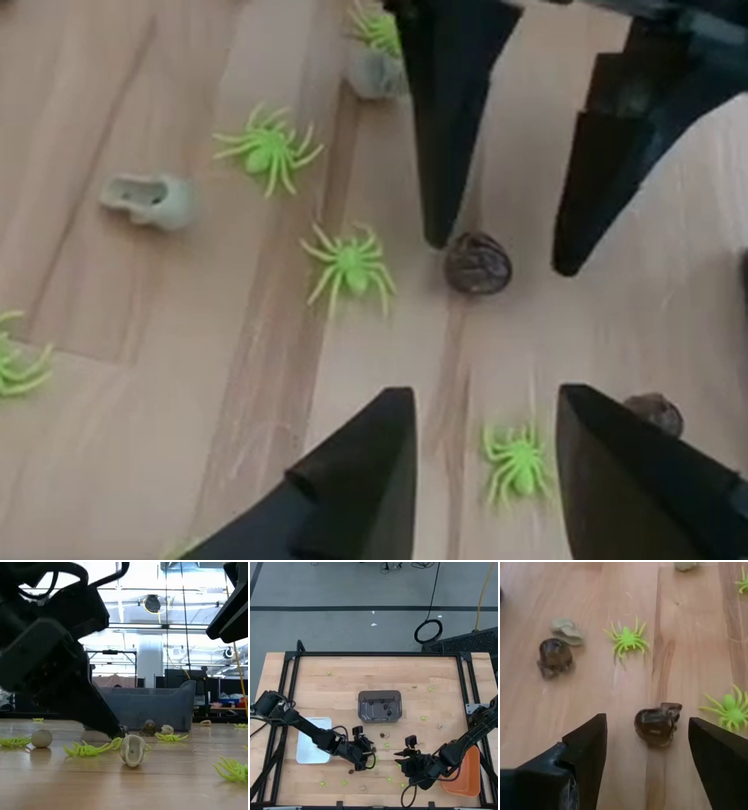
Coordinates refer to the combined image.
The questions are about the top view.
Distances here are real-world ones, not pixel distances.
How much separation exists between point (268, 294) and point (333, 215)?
3.5 cm

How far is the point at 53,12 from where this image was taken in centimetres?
22.6

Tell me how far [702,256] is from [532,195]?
80 millimetres

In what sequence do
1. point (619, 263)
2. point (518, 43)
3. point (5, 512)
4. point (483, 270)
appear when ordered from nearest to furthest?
point (5, 512)
point (483, 270)
point (619, 263)
point (518, 43)

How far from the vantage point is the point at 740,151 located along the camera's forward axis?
33.3cm

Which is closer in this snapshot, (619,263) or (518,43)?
(619,263)

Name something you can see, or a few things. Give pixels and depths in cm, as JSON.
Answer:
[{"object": "small green spider", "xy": [518, 461], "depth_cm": 22.0}]

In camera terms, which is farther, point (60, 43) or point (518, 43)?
point (518, 43)

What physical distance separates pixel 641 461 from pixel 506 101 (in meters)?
0.228

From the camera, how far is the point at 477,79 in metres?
0.202

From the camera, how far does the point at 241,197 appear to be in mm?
224

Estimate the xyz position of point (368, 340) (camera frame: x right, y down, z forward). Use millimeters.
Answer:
(-1, 18, 220)

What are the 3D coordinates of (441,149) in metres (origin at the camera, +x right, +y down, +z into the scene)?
(0.019, -0.037, 0.211)

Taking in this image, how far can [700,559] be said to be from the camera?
6.0cm

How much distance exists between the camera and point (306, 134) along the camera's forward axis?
243mm

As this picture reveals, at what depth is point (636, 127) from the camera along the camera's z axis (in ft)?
0.719

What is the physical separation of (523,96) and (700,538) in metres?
0.251

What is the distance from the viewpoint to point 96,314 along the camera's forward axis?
194 millimetres
